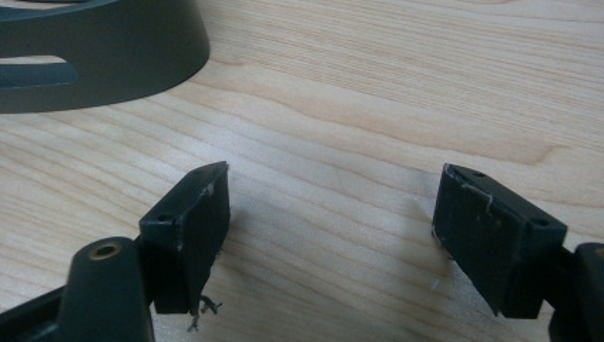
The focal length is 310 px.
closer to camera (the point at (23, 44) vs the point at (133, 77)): the point at (23, 44)
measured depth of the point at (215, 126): 12.4 cm
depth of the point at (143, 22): 10.9 cm
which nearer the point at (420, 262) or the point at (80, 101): the point at (420, 262)
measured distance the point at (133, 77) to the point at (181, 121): 2.6 cm
